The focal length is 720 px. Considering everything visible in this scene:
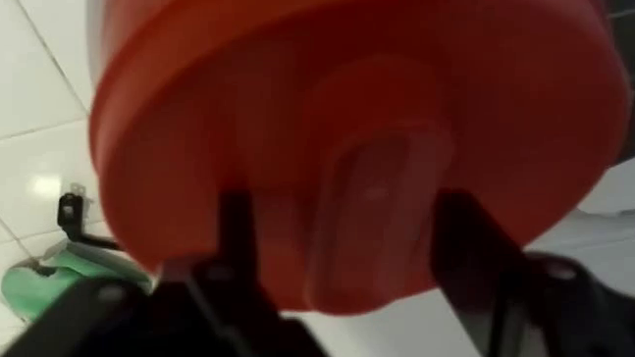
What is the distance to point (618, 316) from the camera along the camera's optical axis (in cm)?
12.4

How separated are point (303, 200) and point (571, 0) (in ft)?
0.215

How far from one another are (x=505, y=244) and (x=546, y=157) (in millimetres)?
34

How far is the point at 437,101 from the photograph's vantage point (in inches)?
5.56

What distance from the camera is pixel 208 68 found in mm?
128

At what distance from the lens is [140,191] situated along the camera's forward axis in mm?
150

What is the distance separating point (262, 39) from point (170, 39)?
0.060 ft

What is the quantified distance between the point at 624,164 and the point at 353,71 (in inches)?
7.25

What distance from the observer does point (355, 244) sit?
158 millimetres

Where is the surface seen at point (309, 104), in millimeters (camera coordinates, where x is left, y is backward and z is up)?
(2, -140, 14)

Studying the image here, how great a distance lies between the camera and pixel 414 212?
0.155 m

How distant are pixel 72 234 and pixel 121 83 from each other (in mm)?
449

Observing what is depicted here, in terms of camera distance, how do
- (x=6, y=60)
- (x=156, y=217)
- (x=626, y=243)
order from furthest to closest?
(x=6, y=60) > (x=626, y=243) > (x=156, y=217)

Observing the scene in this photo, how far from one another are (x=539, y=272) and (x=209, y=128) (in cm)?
6.5

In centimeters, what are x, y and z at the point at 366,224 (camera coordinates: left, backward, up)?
(-1.0, -15.3, -0.9)

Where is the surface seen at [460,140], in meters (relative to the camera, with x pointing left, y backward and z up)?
(-0.030, -0.159, 0.008)

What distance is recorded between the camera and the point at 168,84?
129 millimetres

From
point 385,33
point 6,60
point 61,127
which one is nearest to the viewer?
point 385,33

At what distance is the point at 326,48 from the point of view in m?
0.131

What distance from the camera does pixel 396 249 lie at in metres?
0.164

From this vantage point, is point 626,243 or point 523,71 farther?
point 626,243

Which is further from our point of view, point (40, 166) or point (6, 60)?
point (40, 166)
